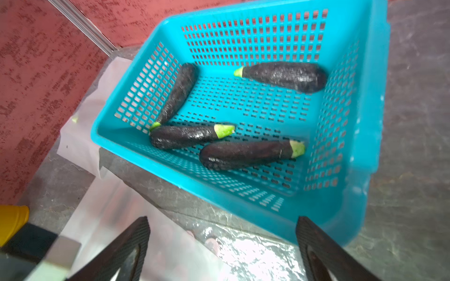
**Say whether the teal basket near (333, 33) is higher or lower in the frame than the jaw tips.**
Higher

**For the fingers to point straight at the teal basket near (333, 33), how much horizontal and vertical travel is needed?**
Right by 0.147 meters / up by 0.110 meters

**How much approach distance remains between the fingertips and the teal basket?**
0.184 meters

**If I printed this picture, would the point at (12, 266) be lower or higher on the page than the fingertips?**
Lower

